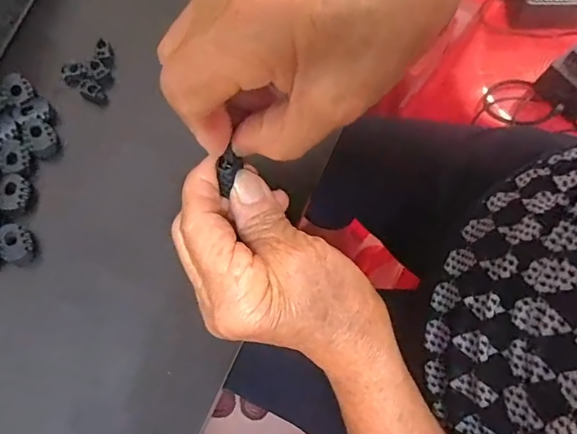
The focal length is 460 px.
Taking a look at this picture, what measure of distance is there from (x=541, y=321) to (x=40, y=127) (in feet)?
1.023

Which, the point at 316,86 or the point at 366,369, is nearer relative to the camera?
the point at 316,86

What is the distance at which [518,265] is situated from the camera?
296 millimetres

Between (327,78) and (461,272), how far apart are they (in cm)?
22.5

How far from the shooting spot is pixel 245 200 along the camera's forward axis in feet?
0.727

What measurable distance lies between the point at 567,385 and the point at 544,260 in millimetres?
79

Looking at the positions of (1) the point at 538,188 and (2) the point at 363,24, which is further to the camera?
(1) the point at 538,188

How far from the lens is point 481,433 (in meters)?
0.295

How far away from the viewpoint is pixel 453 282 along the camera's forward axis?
0.341m

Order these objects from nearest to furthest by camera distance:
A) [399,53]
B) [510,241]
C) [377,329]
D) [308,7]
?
[308,7]
[399,53]
[377,329]
[510,241]

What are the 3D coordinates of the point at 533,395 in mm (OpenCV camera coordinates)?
(136, 100, 258)

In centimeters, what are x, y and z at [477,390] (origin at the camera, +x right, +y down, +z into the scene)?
(12.1, 11.1, 29.5)

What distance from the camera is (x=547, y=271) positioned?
279mm

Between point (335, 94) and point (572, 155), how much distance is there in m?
0.260

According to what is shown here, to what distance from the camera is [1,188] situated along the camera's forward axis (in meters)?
0.258

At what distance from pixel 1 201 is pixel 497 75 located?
0.664m

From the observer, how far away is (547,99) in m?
0.615

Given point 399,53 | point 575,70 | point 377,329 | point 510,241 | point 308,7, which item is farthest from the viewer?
point 575,70

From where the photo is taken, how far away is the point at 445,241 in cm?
51.0

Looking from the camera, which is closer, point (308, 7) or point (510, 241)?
point (308, 7)

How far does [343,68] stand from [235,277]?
8.8 centimetres

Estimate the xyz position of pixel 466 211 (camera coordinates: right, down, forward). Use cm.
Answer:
(18.8, -0.5, 50.1)

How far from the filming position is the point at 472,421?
301 millimetres
